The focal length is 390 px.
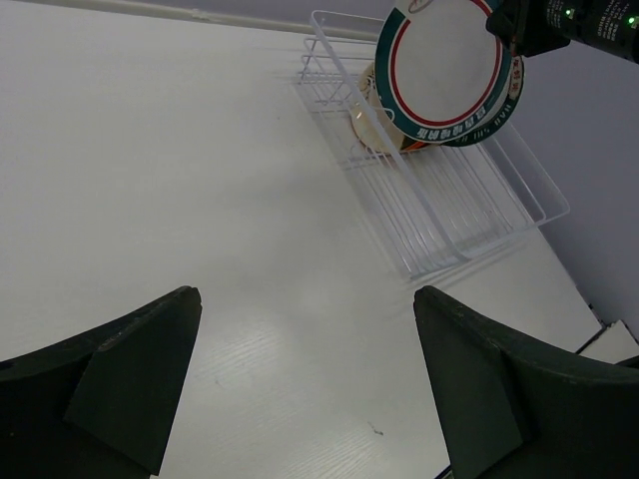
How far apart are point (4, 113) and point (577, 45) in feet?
2.829

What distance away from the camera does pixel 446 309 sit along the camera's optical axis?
11.1cm

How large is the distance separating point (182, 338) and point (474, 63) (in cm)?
55.0

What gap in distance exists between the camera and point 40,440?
0.066m

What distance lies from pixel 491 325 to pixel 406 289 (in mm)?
441

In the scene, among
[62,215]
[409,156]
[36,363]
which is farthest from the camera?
[409,156]

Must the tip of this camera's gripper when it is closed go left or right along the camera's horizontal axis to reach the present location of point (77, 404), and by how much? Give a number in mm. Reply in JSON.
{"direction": "left", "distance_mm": 42}

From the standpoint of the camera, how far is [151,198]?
421 millimetres

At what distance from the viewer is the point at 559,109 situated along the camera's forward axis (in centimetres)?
73.6

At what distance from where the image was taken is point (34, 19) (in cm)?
45.7

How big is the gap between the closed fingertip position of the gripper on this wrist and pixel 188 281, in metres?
0.282

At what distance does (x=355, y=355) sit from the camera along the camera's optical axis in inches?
17.66

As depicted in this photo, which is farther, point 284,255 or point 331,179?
point 331,179

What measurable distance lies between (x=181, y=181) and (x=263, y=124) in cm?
16.0

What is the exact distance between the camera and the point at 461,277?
1.947 feet

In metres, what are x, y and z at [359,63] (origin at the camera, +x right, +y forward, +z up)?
(0.071, 0.741, 0.347)

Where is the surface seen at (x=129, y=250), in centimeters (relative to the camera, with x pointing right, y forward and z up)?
(-19.1, 38.5, -0.6)

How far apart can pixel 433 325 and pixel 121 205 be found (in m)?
0.376

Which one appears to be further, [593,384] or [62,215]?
[62,215]

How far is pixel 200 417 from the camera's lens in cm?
34.8

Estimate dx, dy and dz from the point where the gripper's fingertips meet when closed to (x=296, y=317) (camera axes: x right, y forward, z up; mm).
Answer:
(-24, 287, -65)

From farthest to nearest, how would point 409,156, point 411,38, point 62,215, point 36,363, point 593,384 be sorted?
point 409,156, point 411,38, point 62,215, point 36,363, point 593,384

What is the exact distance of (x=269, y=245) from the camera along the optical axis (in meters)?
0.462

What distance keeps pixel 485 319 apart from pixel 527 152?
0.825m

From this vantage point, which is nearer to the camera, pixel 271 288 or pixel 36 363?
pixel 36 363

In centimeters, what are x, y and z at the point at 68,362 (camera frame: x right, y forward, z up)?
(-4.9, 7.4, -2.2)

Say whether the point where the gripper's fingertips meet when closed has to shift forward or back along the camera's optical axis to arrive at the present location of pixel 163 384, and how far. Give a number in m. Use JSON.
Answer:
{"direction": "back", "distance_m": 0.036}
